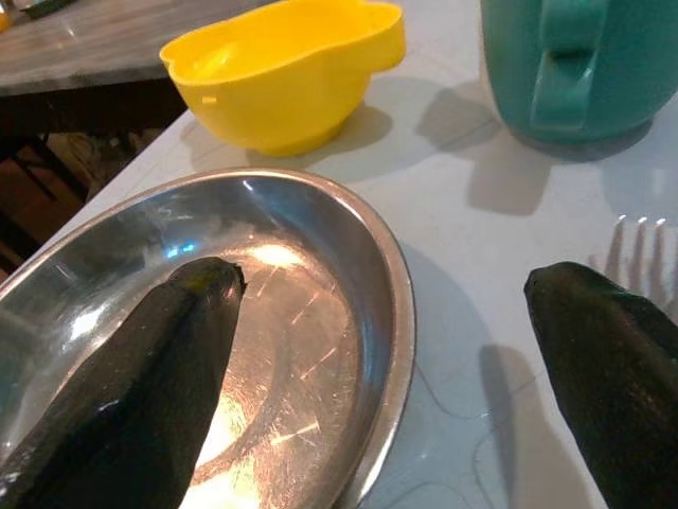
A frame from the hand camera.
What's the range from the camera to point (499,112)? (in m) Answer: 0.181
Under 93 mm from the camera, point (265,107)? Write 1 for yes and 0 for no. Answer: 0
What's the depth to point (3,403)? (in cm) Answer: 14.6
